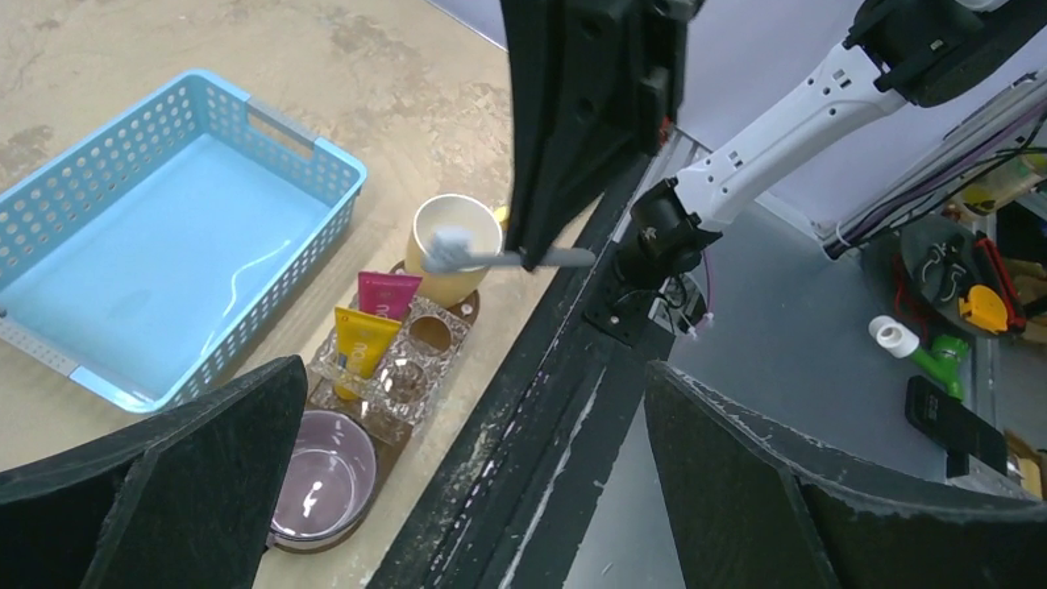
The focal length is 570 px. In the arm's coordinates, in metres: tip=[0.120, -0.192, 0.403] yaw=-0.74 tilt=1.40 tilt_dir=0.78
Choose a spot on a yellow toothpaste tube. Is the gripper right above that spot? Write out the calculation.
Yellow toothpaste tube: pixel (364, 331)
Spot straight below the gripper: (353, 546)
Error right in the picture ≈ -0.021 m
Error up in the picture ≈ 0.120 m
Picture right, in the arm's axes = (cos(yaw), sin(yaw)) = (cos(-0.74), sin(-0.74)) = (0.738, -0.674)
Picture up, in the arm's axes = (-sin(yaw), cos(yaw)) = (0.674, 0.738)
Move = error right * picture right + error up * picture up = -0.021 * (0.738, -0.674) + 0.120 * (0.674, 0.738) = (0.065, 0.103) m
New position = tip + move = (0.120, -0.192) + (0.065, 0.103) = (0.185, -0.089) m
Length of the move = sqrt(0.065^2 + 0.103^2) = 0.122 m
Lined up (within 0.02 m)? 0.122 >= 0.02, so no
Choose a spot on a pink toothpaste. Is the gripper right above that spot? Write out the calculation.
Pink toothpaste: pixel (387, 291)
Spot straight below the gripper: (353, 546)
Error right in the picture ≈ -0.009 m, after correcting for the viewing angle (in raw pixels, the point is right of the landing spot)
Error up in the picture ≈ 0.154 m
Picture right, in the arm's axes = (cos(yaw), sin(yaw)) = (cos(-0.74), sin(-0.74)) = (0.738, -0.674)
Picture up, in the arm's axes = (-sin(yaw), cos(yaw)) = (0.674, 0.738)
Move = error right * picture right + error up * picture up = -0.009 * (0.738, -0.674) + 0.154 * (0.674, 0.738) = (0.097, 0.120) m
New position = tip + move = (0.120, -0.192) + (0.097, 0.120) = (0.217, -0.072) m
Length of the move = sqrt(0.097^2 + 0.120^2) = 0.154 m
Lined up (within 0.02 m)? 0.154 >= 0.02, so no
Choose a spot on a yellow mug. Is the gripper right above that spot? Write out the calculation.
Yellow mug: pixel (453, 210)
Spot straight below the gripper: (353, 546)
Error right in the picture ≈ 0.044 m
Error up in the picture ≈ 0.275 m
Picture right, in the arm's axes = (cos(yaw), sin(yaw)) = (cos(-0.74), sin(-0.74)) = (0.738, -0.674)
Picture up, in the arm's axes = (-sin(yaw), cos(yaw)) = (0.674, 0.738)
Move = error right * picture right + error up * picture up = 0.044 * (0.738, -0.674) + 0.275 * (0.674, 0.738) = (0.218, 0.173) m
New position = tip + move = (0.120, -0.192) + (0.218, 0.173) = (0.338, -0.019) m
Length of the move = sqrt(0.218^2 + 0.173^2) = 0.278 m
Lined up (within 0.02 m)? 0.278 >= 0.02, so no
